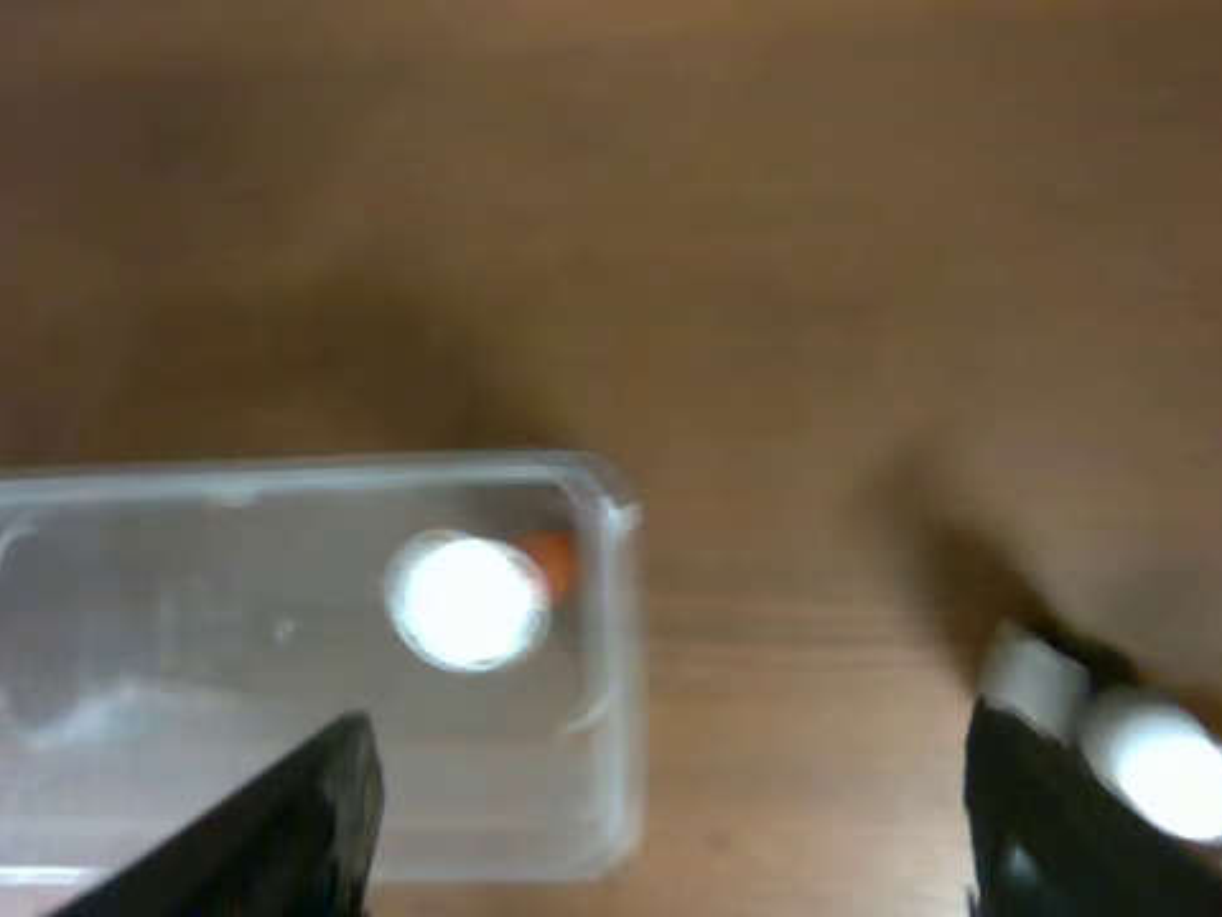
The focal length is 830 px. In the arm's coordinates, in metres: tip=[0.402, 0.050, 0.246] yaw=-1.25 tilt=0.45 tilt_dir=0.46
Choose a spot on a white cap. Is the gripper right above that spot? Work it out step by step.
White cap: at (464, 587)
Going straight down, the gripper lands at: (684, 550)
Error right in the image ~ -0.055 m
Error up in the image ~ 0.003 m
Image right, in the arm's axes = (cos(yaw), sin(yaw)) = (cos(-1.25), sin(-1.25)) = (0.315, -0.949)
Image up, in the arm's axes = (-sin(yaw), cos(yaw)) = (0.949, 0.315)
Move = error right * image right + error up * image up = -0.055 * (0.315, -0.949) + 0.003 * (0.949, 0.315) = (-0.014, 0.053) m
New position = tip + move = (0.402, 0.050) + (-0.014, 0.053) = (0.388, 0.103) m
Distance to move = sqrt((-0.014)**2 + 0.053**2) = 0.055 m
Lined up (within 0.02 m)? 0.055 >= 0.02, so no
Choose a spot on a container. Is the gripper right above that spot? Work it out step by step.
Container: at (108, 627)
Going straight down, the gripper lands at: (684, 550)
Error right in the image ~ -0.261 m
Error up in the image ~ -0.039 m
Image right, in the arm's axes = (cos(yaw), sin(yaw)) = (cos(-1.25), sin(-1.25)) = (0.315, -0.949)
Image up, in the arm's axes = (-sin(yaw), cos(yaw)) = (0.949, 0.315)
Move = error right * image right + error up * image up = -0.261 * (0.315, -0.949) + (-0.039) * (0.949, 0.315) = (-0.119, 0.235) m
New position = tip + move = (0.402, 0.050) + (-0.119, 0.235) = (0.283, 0.285) m
Distance to move = sqrt((-0.119)**2 + 0.235**2) = 0.263 m
Lined up (within 0.02 m)? 0.263 >= 0.02, so no
